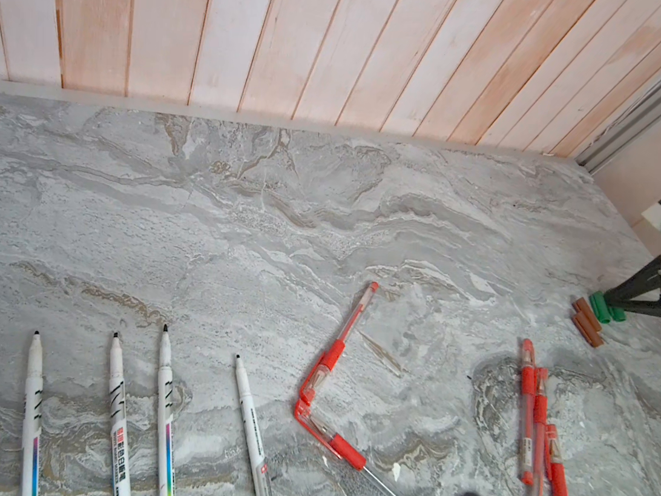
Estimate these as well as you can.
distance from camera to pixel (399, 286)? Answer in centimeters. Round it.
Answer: roughly 45 cm
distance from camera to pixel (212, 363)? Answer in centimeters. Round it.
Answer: roughly 30 cm
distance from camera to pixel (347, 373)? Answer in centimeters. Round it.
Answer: roughly 35 cm
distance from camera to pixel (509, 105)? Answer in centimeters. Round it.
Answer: roughly 72 cm
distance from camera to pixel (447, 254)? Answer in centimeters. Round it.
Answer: roughly 51 cm
